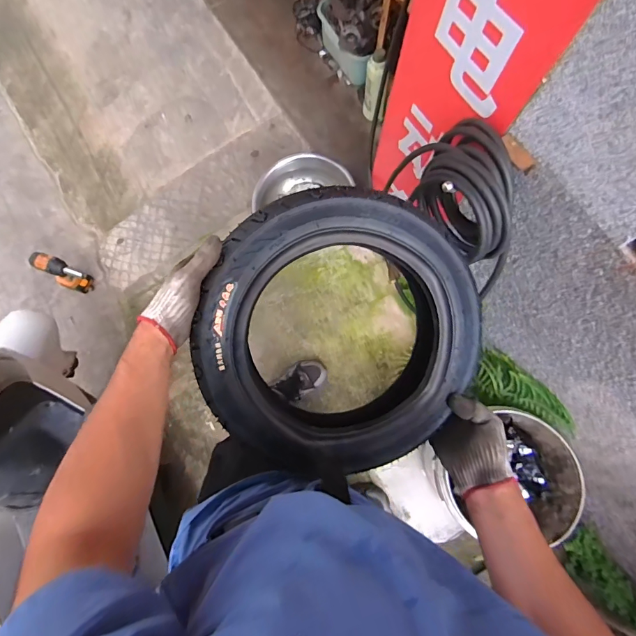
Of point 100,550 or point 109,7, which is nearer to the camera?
point 100,550

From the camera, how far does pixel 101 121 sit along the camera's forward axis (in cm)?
184.1

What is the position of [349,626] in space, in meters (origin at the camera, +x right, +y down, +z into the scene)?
(0.015, 0.160, 0.227)

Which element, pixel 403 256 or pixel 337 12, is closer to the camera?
pixel 403 256

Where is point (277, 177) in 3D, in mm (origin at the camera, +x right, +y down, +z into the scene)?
(-151, -527, 1484)

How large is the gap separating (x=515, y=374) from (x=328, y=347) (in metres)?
0.611

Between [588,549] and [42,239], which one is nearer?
[588,549]

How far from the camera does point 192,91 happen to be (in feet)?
5.734

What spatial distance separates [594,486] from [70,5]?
10.101 ft

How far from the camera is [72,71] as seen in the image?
6.341 ft

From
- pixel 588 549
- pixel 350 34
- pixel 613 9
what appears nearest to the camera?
pixel 613 9

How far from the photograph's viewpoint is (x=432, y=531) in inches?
53.98

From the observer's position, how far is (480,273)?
3.419ft

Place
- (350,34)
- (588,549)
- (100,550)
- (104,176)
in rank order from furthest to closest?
1. (104,176)
2. (350,34)
3. (588,549)
4. (100,550)

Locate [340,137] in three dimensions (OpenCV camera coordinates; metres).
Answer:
(0.090, -0.735, 1.619)

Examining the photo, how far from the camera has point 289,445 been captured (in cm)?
55.4

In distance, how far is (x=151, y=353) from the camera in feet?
1.477

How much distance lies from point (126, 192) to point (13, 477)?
4.072 feet

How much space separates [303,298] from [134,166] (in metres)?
1.016

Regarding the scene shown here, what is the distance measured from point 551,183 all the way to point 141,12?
7.244 ft

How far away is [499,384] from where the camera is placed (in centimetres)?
114.2

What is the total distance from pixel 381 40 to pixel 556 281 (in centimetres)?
116.6

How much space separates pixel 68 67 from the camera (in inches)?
76.76
